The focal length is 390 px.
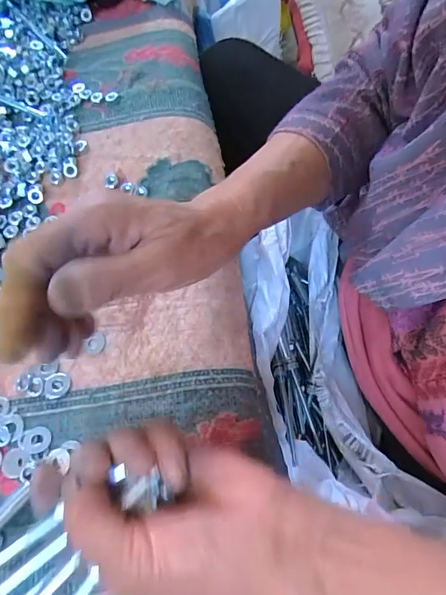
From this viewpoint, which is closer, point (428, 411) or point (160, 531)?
point (160, 531)

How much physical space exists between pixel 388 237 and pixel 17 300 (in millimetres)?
235

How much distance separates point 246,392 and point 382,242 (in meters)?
0.150

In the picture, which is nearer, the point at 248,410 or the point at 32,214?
the point at 248,410

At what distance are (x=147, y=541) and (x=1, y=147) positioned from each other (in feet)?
1.240

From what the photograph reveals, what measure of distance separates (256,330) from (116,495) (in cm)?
21.2

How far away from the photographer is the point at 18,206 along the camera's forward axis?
1.199 ft

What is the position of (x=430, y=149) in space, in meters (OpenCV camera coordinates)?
(0.115, -0.083, 0.220)

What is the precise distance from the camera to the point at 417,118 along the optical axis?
0.787 ft

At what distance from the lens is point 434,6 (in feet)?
0.751

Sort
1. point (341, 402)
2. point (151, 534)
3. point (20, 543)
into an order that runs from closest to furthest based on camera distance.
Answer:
point (151, 534)
point (20, 543)
point (341, 402)

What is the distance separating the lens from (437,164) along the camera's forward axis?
0.223 m

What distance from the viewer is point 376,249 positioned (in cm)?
29.2

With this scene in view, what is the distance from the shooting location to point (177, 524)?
18.2cm

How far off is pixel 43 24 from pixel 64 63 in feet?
0.197

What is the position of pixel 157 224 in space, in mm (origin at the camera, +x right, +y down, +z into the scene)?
(-33, -36, 195)

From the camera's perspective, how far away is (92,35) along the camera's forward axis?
46.7cm

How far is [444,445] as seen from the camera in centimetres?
24.6

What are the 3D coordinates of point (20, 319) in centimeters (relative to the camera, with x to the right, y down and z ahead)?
(-9.3, 1.0, 18.0)

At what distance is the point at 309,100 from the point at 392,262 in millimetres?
150

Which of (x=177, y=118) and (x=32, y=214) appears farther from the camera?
(x=177, y=118)

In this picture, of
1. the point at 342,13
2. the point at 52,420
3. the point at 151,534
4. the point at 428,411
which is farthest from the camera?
the point at 342,13

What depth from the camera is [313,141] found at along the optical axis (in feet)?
0.936
